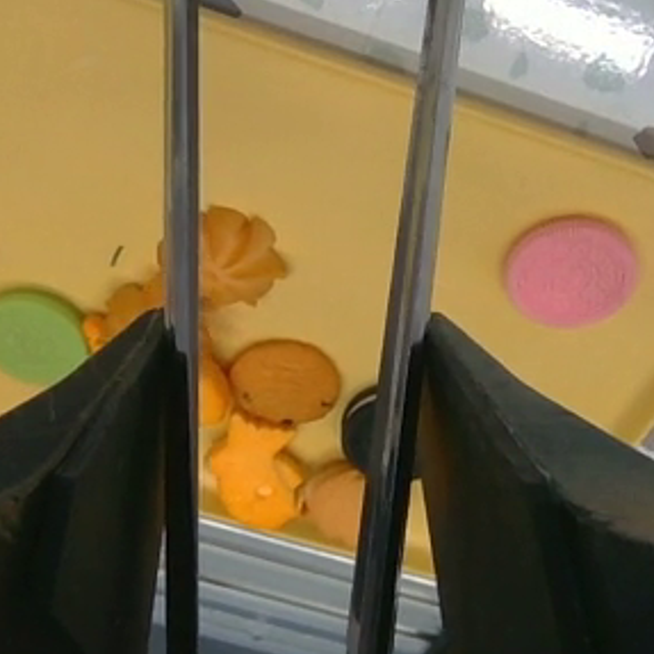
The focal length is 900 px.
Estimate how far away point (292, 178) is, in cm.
30.2
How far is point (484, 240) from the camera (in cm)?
30.9
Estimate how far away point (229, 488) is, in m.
0.371
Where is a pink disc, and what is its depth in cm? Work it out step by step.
Position in the image: (570, 272)
Edges: (504, 272), (636, 272)
Apparent size = 636 - 504 = 132 px
Physical size ≈ 4.4 cm
Depth = focal length * physical size / apparent size = 900 * 4.4 / 132 = 30.0 cm
